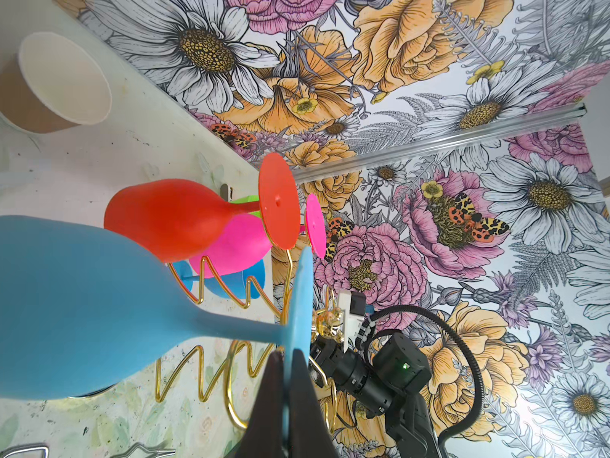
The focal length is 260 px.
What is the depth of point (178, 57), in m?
0.49
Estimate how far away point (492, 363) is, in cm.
70.2
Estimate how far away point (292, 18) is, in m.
0.43
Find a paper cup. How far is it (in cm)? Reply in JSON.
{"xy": [52, 81], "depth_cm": 27.0}
